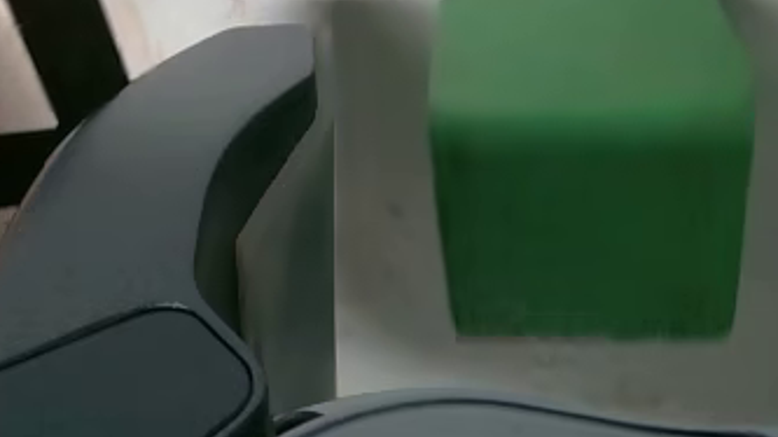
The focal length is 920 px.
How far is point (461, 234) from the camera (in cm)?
12.3
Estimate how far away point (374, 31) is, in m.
0.152
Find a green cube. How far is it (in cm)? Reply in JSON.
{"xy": [589, 96], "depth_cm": 11.3}
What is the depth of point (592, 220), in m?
0.118
